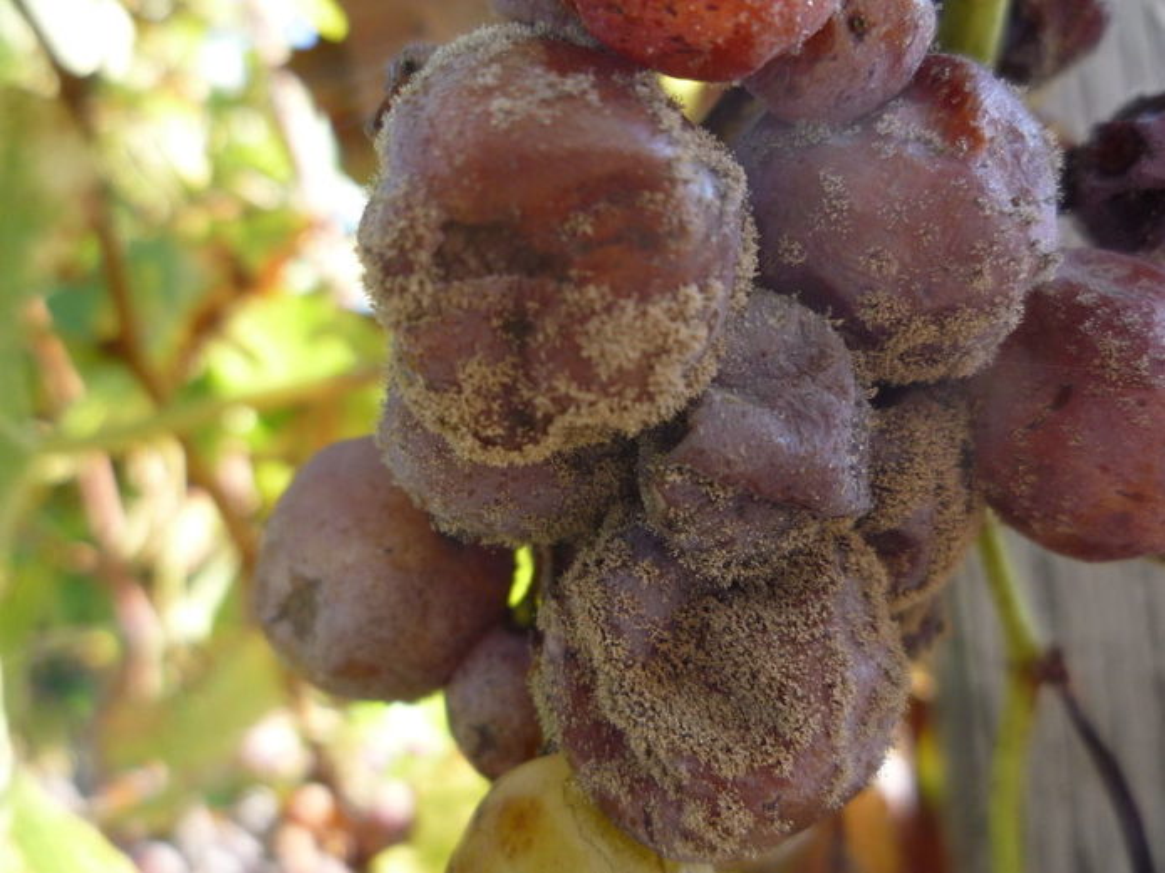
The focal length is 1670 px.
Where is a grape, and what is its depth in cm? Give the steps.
Pixel: (550, 247)
Opposite edges: (517, 25), (574, 448)
Apparent span = √((574 − 517)² + (448 − 25)²) = 427 px
Real span ≈ 1.5 cm
Depth = focal length × real span / apparent span = 1670 × 1.5 / 427 = 5.9 cm
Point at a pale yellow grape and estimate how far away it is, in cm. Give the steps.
Pixel: (550, 831)
Opposite edges: (473, 815), (711, 868)
Apparent span = √((711 − 473)² + (868 − 815)²) = 244 px
Real span ≈ 1.1 cm
Depth = focal length × real span / apparent span = 1670 × 1.1 / 244 = 7.5 cm
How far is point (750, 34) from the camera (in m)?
0.059
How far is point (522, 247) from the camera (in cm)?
5.8
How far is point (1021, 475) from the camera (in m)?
0.074
